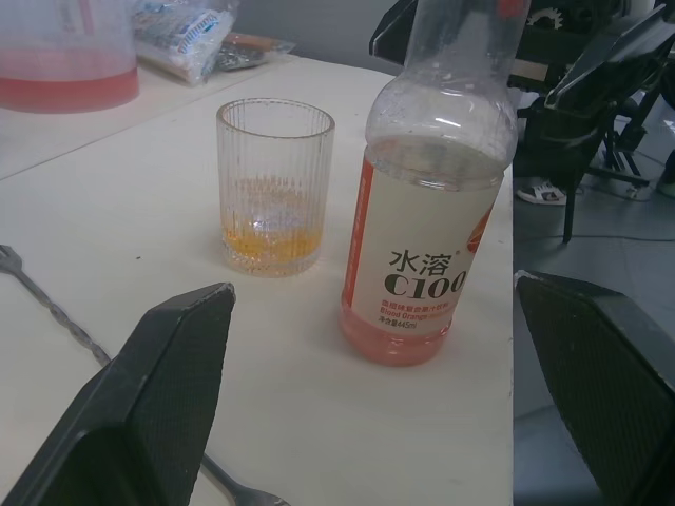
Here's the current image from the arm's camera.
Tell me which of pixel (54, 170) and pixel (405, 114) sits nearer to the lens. pixel (405, 114)
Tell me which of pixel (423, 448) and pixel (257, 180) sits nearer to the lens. pixel (423, 448)
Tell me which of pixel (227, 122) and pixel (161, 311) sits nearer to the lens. pixel (161, 311)
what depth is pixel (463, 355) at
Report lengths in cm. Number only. 23.4
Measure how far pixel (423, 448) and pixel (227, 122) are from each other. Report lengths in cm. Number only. 20.7
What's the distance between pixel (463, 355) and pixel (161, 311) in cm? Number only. 19.6
